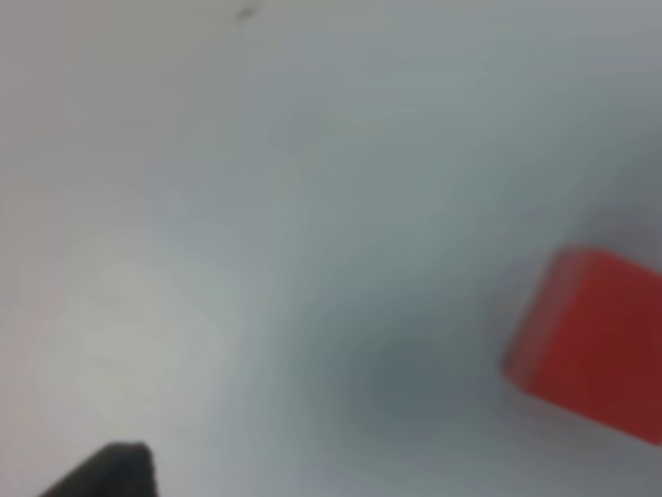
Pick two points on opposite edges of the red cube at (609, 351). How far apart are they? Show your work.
Actual size ~ 4.2 cm
Endpoints: (582, 415), (646, 267)
Size in pixels = sqrt((646 - 582)**2 + (415 - 267)**2) = 161 px
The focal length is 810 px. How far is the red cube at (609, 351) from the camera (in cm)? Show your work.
Distance from the camera = focal length * actual size / size in pixels = 810 * 4.2 / 161 = 21.1 cm
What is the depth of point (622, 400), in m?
0.210
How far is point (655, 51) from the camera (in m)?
0.254
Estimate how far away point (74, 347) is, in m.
0.246
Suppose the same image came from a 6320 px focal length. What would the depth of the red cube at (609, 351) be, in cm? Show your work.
Distance from the camera = focal length * actual size / size in pixels = 6320 * 4.2 / 161 = 164.9 cm
